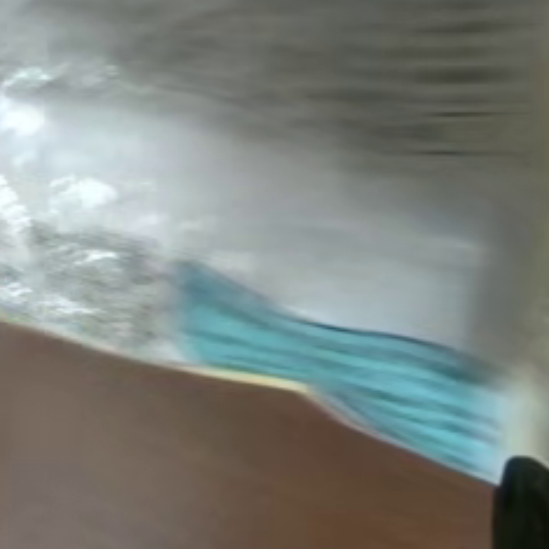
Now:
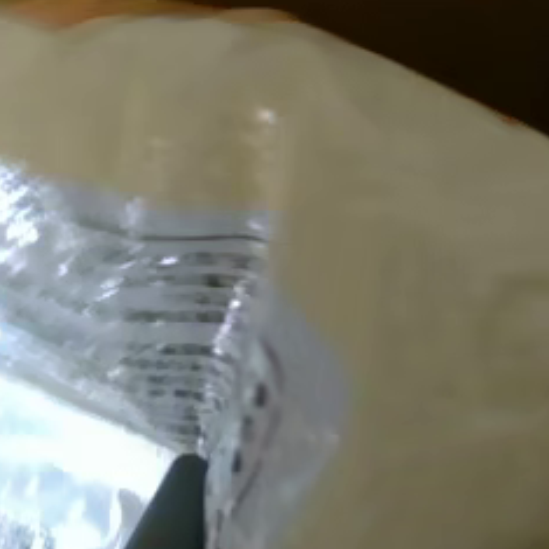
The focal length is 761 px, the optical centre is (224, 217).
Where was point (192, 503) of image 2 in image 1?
on the gripper
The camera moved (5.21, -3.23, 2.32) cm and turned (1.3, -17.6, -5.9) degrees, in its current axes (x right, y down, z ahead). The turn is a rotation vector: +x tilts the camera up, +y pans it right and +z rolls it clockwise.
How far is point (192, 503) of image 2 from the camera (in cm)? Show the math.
Match in image 1: it moves with the camera, so can't triangulate
Estimated depth: about 7.8 cm
